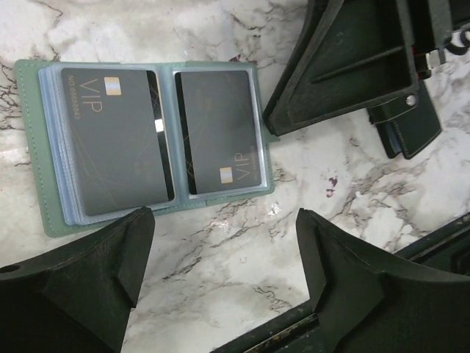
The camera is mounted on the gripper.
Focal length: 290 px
I'd like to know the width of the dark VIP card at (113, 104). A rough figure will do. -> 5 centimetres
Using depth, how far is the dark VIP card at (113, 104) from the sage-green soft folding card holder at (56, 228)? A rough figure will do. -> That's roughly 8 centimetres.
